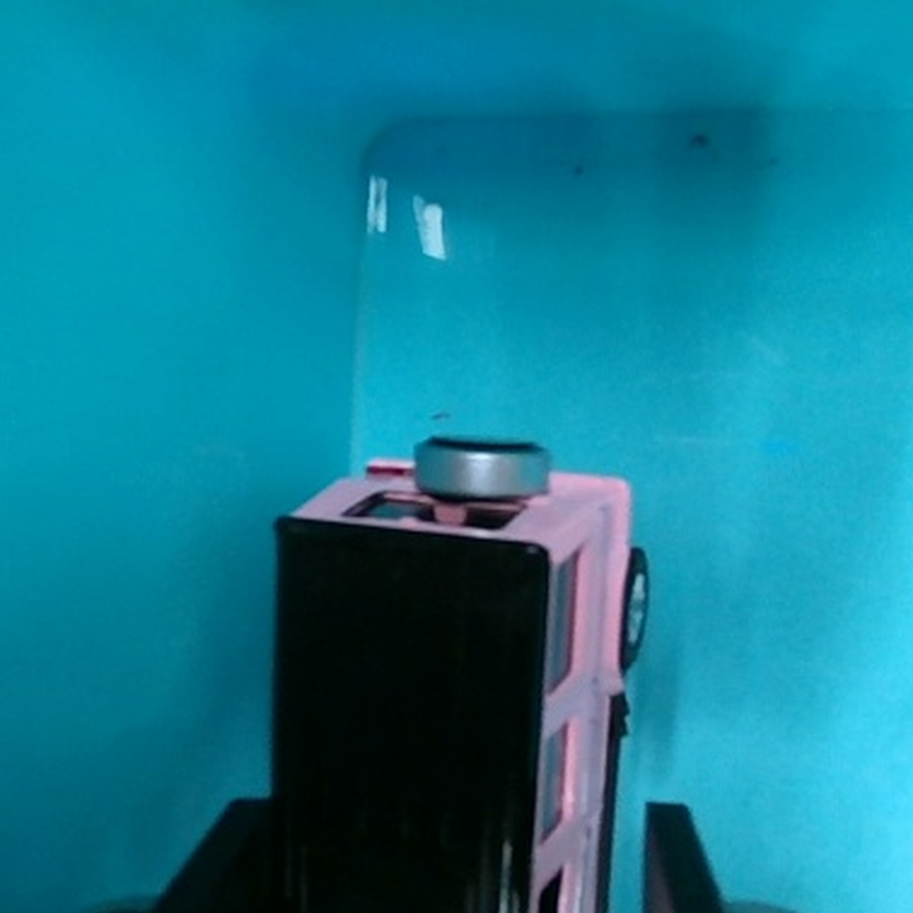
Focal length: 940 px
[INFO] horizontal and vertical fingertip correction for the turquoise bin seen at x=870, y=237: right 0.07 m, then up 0.11 m
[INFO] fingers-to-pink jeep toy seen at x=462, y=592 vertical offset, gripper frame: up 0.05 m
